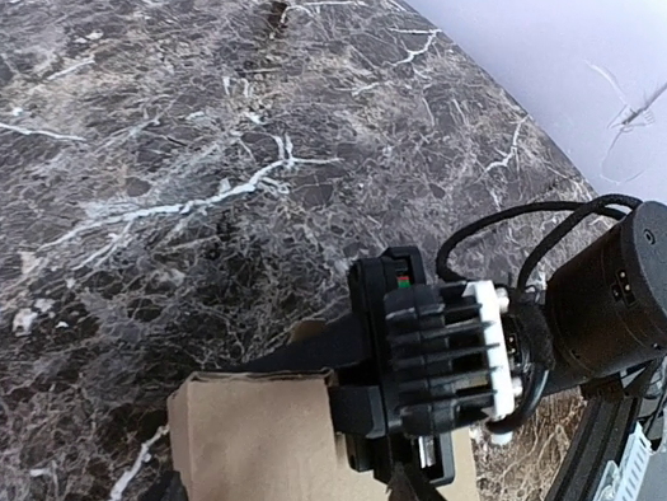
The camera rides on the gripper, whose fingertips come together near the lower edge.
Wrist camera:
Relative to the jaws and in their own frame, the cardboard @ (x=275, y=491) is 4 mm left, 29 mm down and 20 mm forward.
